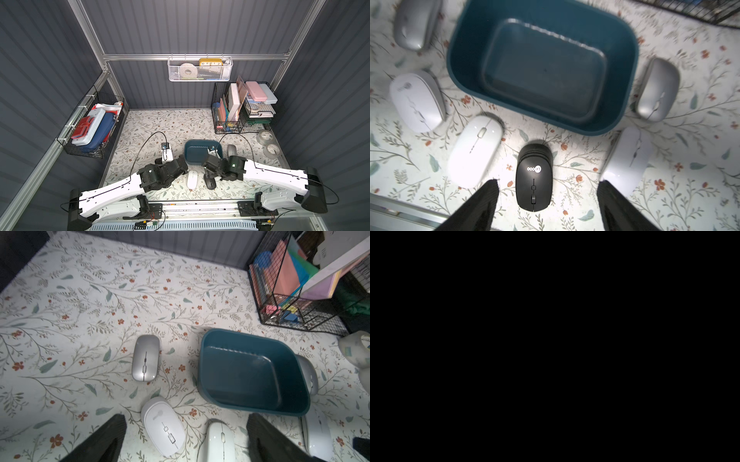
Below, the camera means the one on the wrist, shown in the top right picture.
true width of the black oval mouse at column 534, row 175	0.053 metres
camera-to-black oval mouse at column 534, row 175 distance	0.183 metres
